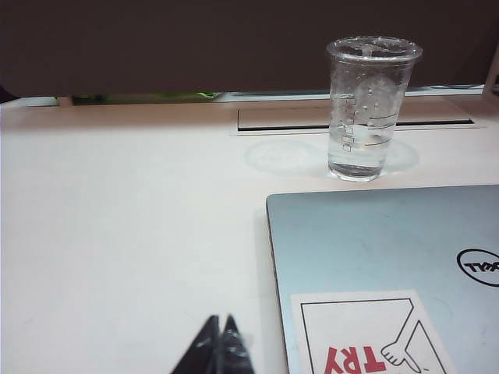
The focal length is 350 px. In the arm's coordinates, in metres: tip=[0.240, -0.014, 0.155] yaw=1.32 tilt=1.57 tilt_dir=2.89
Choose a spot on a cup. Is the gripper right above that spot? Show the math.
Cup: at (371, 66)
Where the gripper would land: below the image
Gap right in the image ~ 0.120 m
Gap up in the image ~ 0.295 m
Image right, in the arm's axes = (cos(yaw), sin(yaw)) = (cos(1.32), sin(1.32)) = (0.248, 0.969)
Image up, in the arm's axes = (-sin(yaw), cos(yaw)) = (-0.969, 0.248)
Move = gap right * image right + gap up * image up = 0.120 * (0.248, 0.969) + 0.295 * (-0.969, 0.248) = (-0.256, 0.189) m
Target = tip + move = (0.240, -0.014) + (-0.256, 0.189) = (-0.016, 0.175) m
Length of the move = sqrt((-0.256)**2 + 0.189**2) = 0.318 m
Lined up (within 0.02 m)? 0.318 >= 0.02, so no
